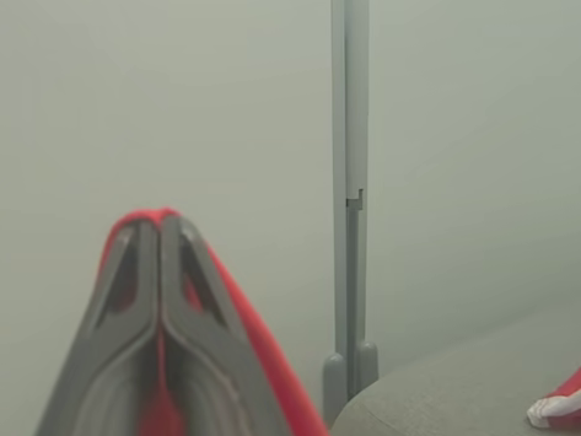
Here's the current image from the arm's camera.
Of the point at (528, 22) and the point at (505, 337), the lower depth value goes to the point at (505, 337).
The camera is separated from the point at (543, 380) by 0.660 meters.
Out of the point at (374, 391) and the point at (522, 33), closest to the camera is the point at (374, 391).
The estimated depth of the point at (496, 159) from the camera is 1.133 meters.
